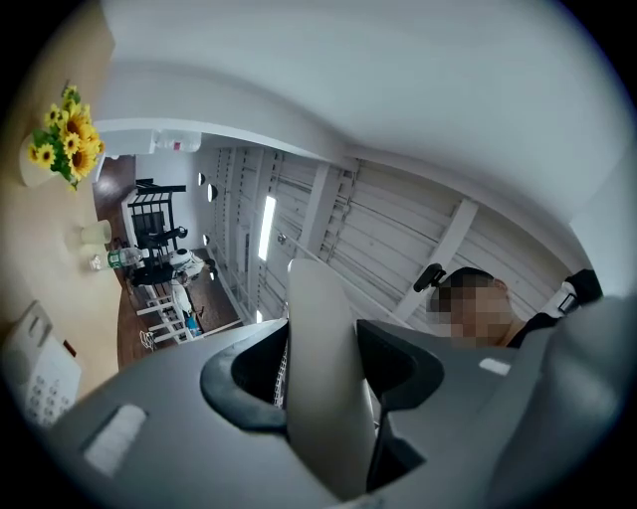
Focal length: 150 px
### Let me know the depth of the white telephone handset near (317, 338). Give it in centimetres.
~8.1 cm

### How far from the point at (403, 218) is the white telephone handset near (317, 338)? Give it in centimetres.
~190.6 cm

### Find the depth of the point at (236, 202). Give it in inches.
~172.6 in

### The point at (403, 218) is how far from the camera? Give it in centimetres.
~164.4 cm

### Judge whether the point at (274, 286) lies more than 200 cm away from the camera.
yes

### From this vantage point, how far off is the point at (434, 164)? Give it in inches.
~38.8 in

